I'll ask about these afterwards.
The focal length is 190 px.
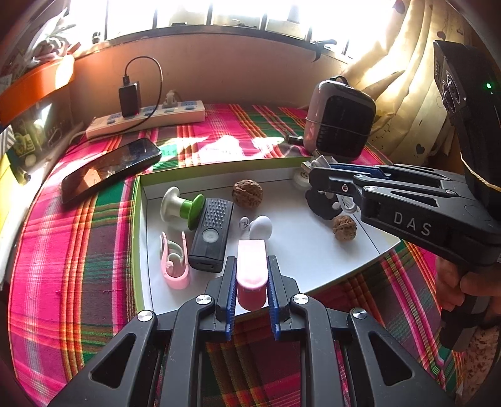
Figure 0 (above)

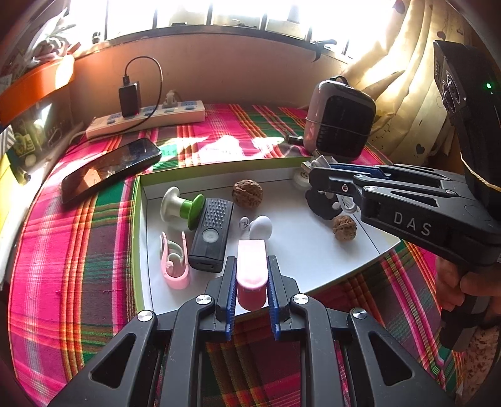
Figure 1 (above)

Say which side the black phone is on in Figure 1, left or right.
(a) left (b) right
a
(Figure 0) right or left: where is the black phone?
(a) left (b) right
a
